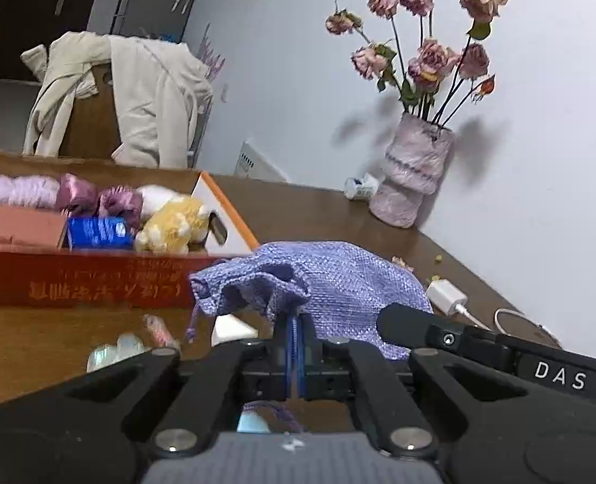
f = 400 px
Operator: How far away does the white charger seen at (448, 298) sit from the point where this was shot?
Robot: About 587mm.
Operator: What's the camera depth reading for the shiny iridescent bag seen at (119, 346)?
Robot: About 274mm.
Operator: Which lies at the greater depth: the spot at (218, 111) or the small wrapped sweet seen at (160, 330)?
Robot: The spot at (218, 111).
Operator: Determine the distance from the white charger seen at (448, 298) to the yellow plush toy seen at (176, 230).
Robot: About 408mm.
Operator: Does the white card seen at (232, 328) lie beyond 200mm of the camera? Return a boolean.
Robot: True
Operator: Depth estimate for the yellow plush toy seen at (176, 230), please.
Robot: About 459mm.
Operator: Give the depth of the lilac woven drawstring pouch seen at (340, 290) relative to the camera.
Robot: About 178mm.
